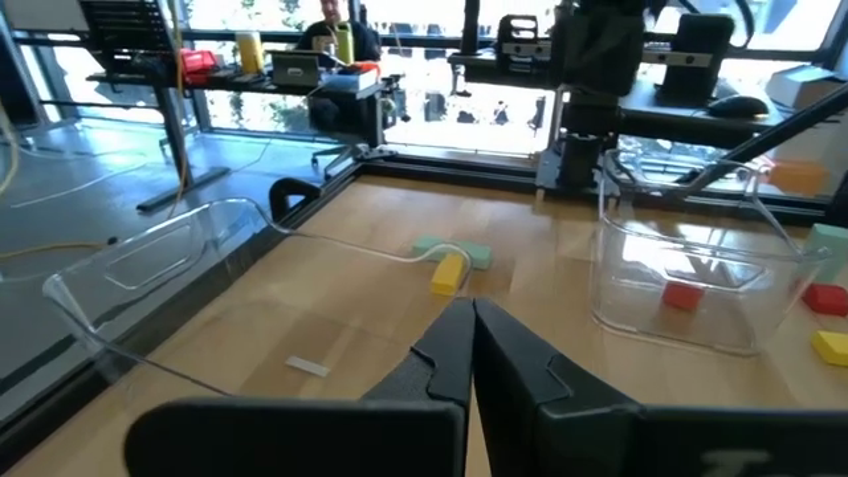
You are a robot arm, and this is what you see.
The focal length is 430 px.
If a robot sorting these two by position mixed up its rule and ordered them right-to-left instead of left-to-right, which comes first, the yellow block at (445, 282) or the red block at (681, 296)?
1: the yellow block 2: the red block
2

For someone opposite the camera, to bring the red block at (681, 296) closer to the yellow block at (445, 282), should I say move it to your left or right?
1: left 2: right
2

